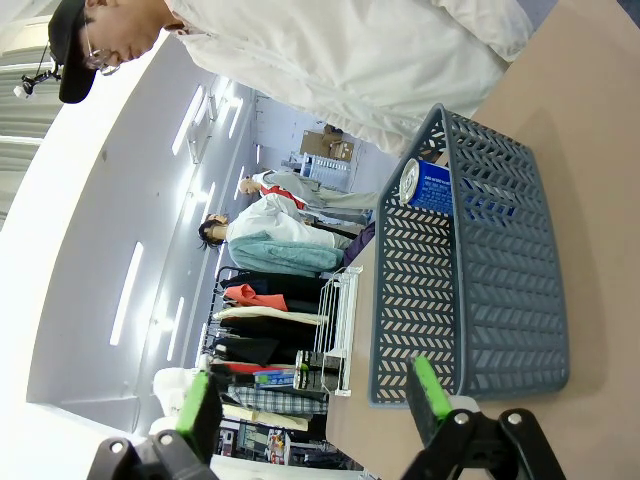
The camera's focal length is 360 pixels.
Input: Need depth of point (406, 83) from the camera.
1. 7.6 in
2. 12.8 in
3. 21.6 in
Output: 3.
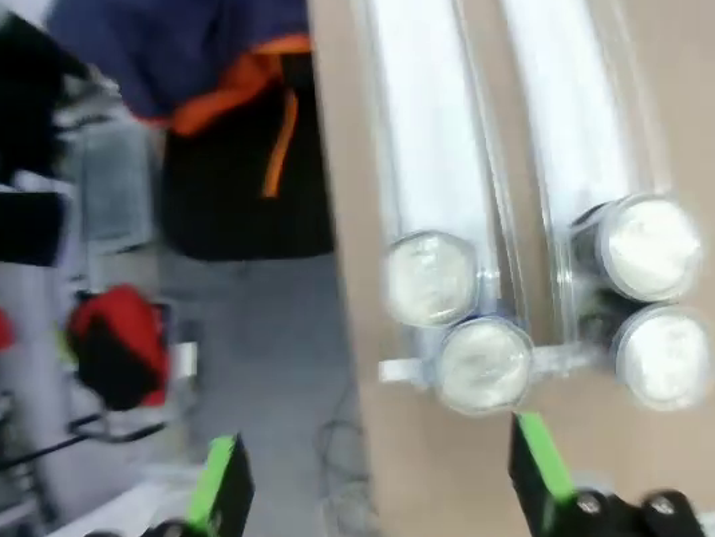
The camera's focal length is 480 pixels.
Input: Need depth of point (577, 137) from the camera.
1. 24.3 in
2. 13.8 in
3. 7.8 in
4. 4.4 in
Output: 2.
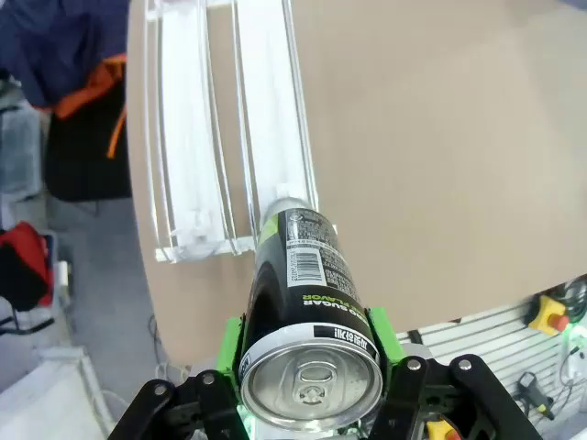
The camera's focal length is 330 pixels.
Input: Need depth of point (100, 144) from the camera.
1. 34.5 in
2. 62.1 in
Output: 1.
